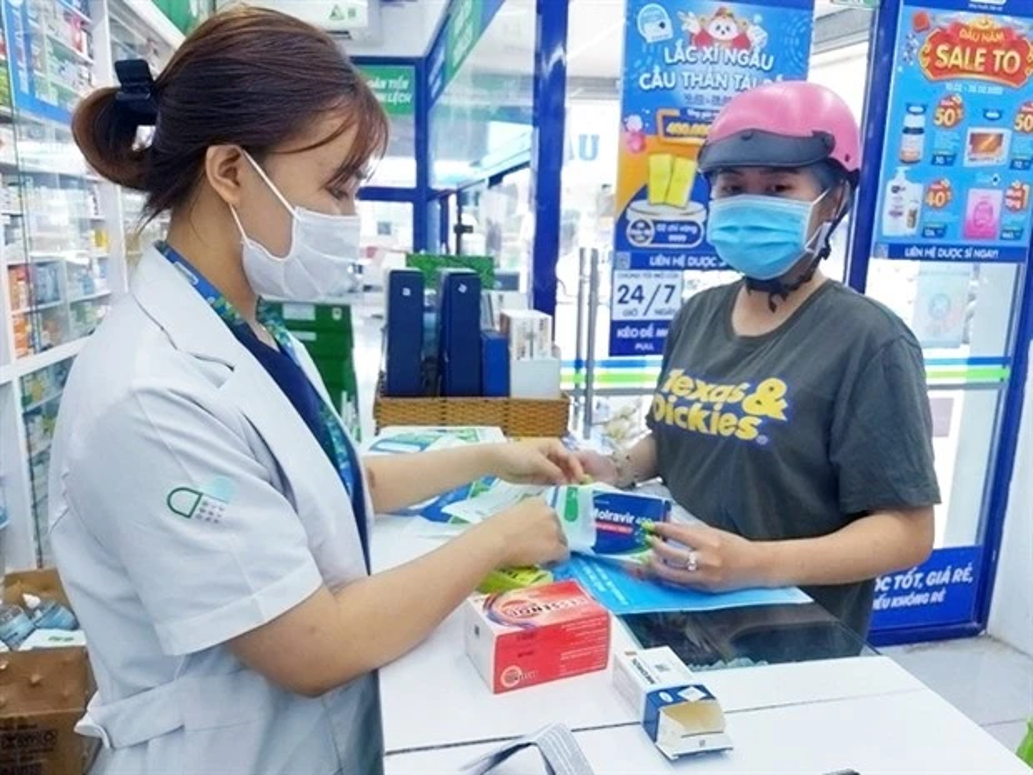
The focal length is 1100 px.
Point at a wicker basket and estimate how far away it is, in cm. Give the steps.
Location: (477, 414)
Endpoints: (374, 409), (568, 419)
Apparent size = sqrt((568 - 374)^2 + (419 - 409)^2) = 194 px
Real size: about 37.5 cm
Distance = focal length * real size / apparent size = 1100 * 37.5 / 194 = 212.6 cm
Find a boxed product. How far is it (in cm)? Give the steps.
Location: (537, 635)
Endpoints: (467, 642), (608, 629)
Apparent size = sqrt((608 - 467)^2 + (642 - 629)^2) = 142 px
Real size: about 14.9 cm
Distance = focal length * real size / apparent size = 1100 * 14.9 / 142 = 115.4 cm
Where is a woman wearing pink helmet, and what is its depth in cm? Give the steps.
Location: (788, 382)
Endpoints: (773, 87), (793, 582)
Apparent size = sqrt((793 - 773)^2 + (582 - 87)^2) = 495 px
Real size: about 66.0 cm
Distance = focal length * real size / apparent size = 1100 * 66.0 / 495 = 146.7 cm
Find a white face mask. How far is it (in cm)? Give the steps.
Location: (304, 254)
Endpoints: (244, 257), (357, 250)
Apparent size = sqrt((357 - 244)^2 + (257 - 250)^2) = 113 px
Real size: about 12.8 cm
Distance = focal length * real size / apparent size = 1100 * 12.8 / 113 = 124.6 cm
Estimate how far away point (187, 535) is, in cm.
103.4
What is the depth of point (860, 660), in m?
1.230
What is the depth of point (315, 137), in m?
1.163
